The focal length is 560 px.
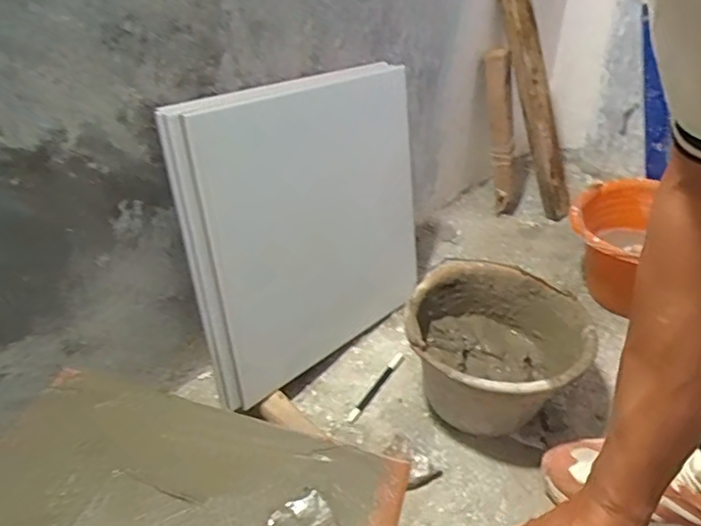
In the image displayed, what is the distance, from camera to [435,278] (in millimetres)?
827

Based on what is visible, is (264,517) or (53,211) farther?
(53,211)

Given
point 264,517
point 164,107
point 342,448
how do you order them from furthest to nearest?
point 164,107, point 342,448, point 264,517

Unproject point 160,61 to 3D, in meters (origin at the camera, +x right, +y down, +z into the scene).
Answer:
(-0.218, -0.232, 0.648)

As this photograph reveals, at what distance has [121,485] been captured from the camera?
1.730 ft

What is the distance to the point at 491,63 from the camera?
1105 millimetres

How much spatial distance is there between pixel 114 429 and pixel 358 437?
0.348 meters

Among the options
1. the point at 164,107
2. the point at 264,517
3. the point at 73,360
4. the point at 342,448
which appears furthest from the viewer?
the point at 73,360

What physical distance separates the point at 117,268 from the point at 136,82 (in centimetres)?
22.6

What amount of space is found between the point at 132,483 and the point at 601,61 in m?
1.278

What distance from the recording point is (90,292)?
2.259 ft

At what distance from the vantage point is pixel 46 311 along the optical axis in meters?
0.654

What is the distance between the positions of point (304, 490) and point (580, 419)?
0.502 m

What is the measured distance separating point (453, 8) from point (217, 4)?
482 mm

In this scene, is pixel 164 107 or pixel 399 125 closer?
pixel 164 107

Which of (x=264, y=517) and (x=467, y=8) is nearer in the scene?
(x=264, y=517)

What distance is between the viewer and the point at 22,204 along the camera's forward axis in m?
0.587

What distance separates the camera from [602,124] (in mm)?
1338

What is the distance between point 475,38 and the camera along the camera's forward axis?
106.8 centimetres

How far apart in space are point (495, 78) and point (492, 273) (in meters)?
0.457

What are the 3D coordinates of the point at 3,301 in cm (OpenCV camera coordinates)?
(-37.6, 4.2, 61.1)

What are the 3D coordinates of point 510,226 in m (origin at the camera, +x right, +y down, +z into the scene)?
(0.355, -0.082, 1.250)

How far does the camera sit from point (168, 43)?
0.654 metres
